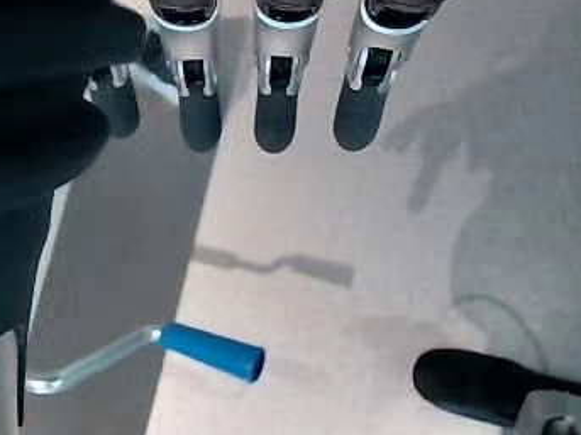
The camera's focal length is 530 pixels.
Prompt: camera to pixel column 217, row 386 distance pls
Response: 643 mm

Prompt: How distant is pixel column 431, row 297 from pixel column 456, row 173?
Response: 138 mm

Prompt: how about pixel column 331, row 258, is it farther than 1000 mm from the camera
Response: no

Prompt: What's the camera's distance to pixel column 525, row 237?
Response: 600 mm

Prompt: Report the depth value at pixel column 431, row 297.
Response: 614 mm

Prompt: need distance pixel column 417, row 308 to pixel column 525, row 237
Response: 131 mm

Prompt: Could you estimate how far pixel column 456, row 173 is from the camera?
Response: 621 mm

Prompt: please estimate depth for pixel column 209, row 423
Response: 639 mm

